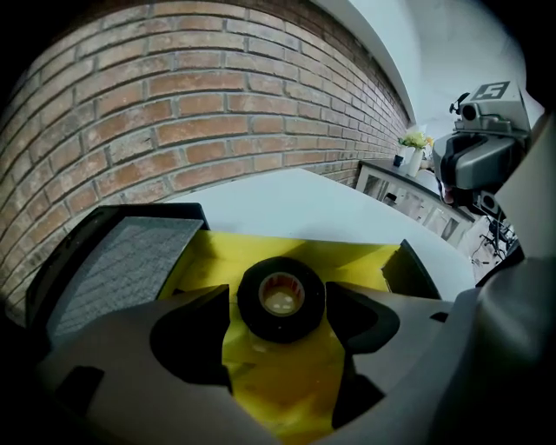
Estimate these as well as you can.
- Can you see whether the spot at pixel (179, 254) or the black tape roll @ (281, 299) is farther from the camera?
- the black tape roll @ (281, 299)
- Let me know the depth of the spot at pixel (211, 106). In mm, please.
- 233 mm
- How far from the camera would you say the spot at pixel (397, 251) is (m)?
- 0.110 m
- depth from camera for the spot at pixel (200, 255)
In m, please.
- 0.141 m
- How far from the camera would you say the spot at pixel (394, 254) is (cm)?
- 11.4 cm
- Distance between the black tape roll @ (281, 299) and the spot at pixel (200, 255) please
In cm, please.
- 10.5 cm
